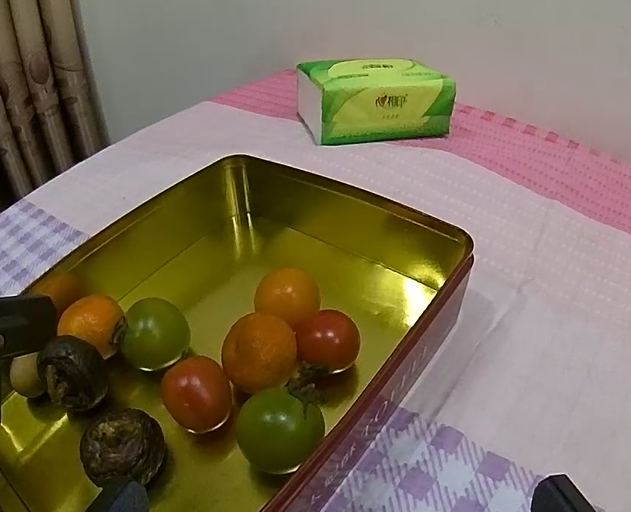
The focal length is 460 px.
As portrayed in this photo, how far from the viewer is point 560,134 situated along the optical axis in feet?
1.483

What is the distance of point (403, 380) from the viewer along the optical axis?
0.601 ft

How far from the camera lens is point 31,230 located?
34.1 centimetres

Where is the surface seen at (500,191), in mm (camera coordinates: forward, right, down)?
(352, 149, -57)

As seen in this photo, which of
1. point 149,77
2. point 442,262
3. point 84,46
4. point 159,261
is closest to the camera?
point 442,262

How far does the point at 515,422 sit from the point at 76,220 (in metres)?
0.347

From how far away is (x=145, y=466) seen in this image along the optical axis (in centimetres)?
16.5

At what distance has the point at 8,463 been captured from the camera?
177 mm

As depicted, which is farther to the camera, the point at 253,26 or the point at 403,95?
the point at 253,26

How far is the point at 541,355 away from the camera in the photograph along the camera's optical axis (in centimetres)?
22.0

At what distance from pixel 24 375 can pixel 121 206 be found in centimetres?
18.4

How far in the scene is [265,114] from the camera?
19.22 inches

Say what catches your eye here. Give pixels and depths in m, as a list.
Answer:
- gold tin tray [343, 197]: 0.265 m
- green tissue pack [377, 100]: 0.396 m

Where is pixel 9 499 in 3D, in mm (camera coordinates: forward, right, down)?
(136, -128, 91)

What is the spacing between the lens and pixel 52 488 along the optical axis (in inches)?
6.63

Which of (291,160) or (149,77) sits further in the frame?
(149,77)

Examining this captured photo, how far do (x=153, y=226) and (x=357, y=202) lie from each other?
12.3 centimetres

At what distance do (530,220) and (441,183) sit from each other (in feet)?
0.252
